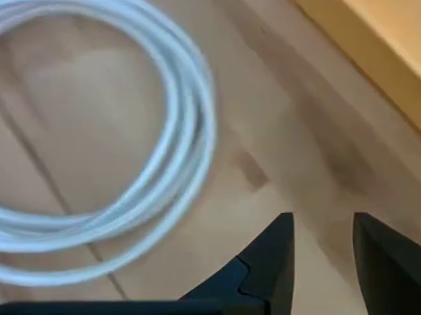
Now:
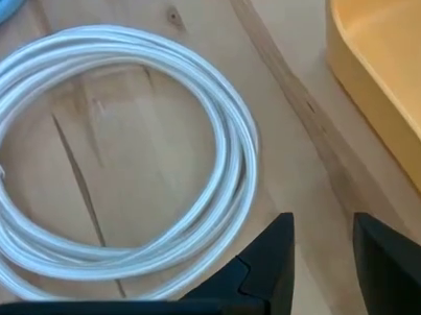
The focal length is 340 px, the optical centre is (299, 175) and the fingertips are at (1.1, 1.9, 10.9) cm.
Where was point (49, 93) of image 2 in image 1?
out of view
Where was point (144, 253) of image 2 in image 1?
[109, 214]
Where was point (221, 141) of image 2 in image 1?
[172, 90]
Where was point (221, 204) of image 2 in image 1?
[181, 153]
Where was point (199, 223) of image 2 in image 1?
[160, 176]
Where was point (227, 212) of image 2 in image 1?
[188, 161]
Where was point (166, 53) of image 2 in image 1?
out of view
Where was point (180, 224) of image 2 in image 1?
[140, 181]
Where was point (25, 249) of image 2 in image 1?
out of view
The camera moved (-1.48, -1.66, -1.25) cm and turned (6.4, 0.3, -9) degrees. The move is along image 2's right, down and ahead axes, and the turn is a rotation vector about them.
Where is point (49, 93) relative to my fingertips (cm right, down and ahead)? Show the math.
Match in image 1: out of view, so can't triangulate
Estimated depth ≈ 18.8 cm
Right of the camera ≈ -14.0 cm
Down from the camera ≈ -4.6 cm
Offset = (right, down, depth) - fingertips = (-14.0, -4.6, 18.8) - (1.1, 1.9, 10.9) = (-15.1, -6.5, 7.9) cm
Between the fingers? no
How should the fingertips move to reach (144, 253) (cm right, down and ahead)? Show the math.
Match in image 1: (109, 214)
Lens distortion: small
Without the rotation = (109, 214) rotated by (-6.4, -0.3, 9) degrees = (97, 222)
Shift in x = 97 - 144 = -47 px
Pixels from centre = 97 - 299 = -202 px
Depth = (focal length * move right - pixels from centre * move ahead) / shift = (340 * (-1.48) - (-202) * (-1.25)) / (-47) = (-503.2 - 252.5) / (-47) = -755.7 / (-47) = 16.1 cm
Right of the camera = (x - centre x) * depth / focal length = (144 - 299) * 16.1 / 340 = -7.3 cm
Down from the camera = (y - centre y) * depth / focal length = (253 - 175) * 16.1 / 340 = 3.7 cm
Offset = (right, down, depth) - fingertips = (-7.3, 3.7, 16.1) - (1.1, 1.9, 10.9) = (-8.4, 1.8, 5.2) cm
Between the fingers? no
